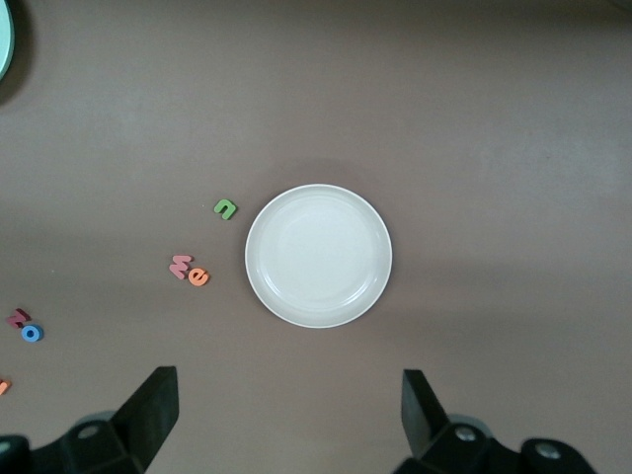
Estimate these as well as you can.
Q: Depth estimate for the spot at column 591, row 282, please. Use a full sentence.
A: The spot at column 591, row 282 sits 54.8 cm from the camera.
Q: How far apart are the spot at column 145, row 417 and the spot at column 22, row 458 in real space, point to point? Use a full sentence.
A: Between the spot at column 145, row 417 and the spot at column 22, row 458, the distance is 3.1 cm.
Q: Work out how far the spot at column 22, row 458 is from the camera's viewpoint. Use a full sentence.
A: The estimated depth of the spot at column 22, row 458 from the camera is 9.9 cm.
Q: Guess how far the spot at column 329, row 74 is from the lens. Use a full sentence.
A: The distance between the lens and the spot at column 329, row 74 is 50.5 cm.
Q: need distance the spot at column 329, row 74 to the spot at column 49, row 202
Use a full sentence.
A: Going straight from the spot at column 329, row 74 to the spot at column 49, row 202 covers 42.5 cm.
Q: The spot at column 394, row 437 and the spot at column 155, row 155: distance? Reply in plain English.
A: Straight-line distance, the spot at column 394, row 437 to the spot at column 155, row 155: 54.3 cm.
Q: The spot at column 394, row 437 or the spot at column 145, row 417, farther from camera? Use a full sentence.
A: As for the spot at column 394, row 437 and the spot at column 145, row 417, the farther away is the spot at column 394, row 437.
